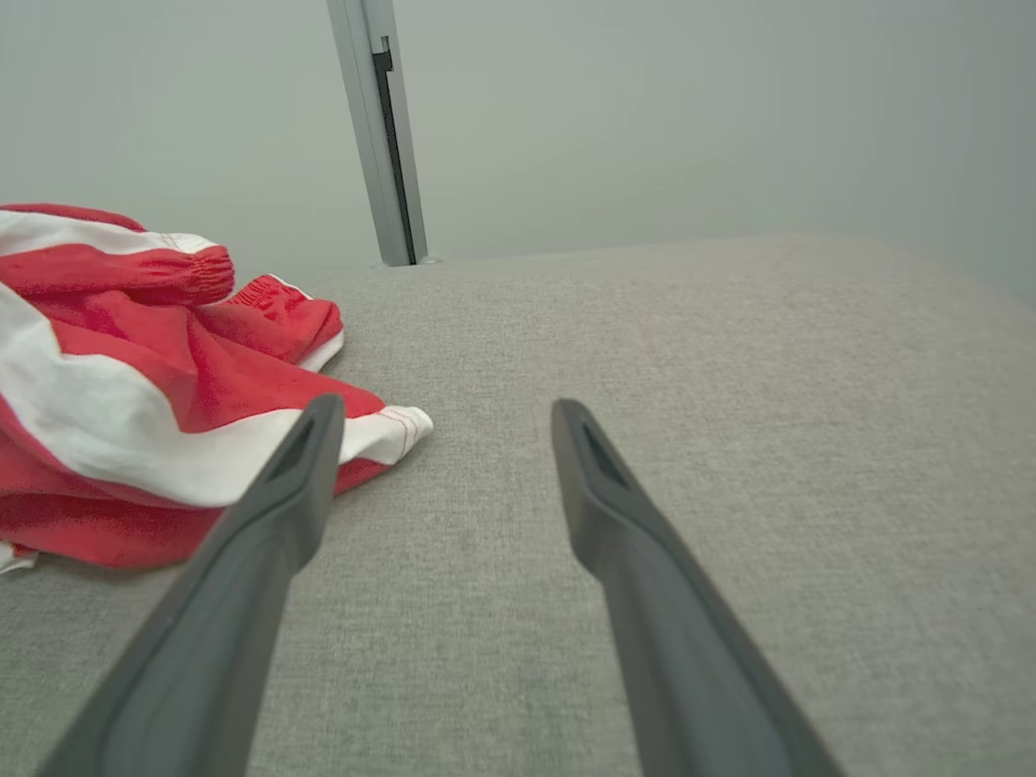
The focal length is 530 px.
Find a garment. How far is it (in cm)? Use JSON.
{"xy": [90, 387], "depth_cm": 14.8}
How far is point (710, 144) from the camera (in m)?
0.59
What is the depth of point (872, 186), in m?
0.60
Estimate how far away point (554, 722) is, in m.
0.14
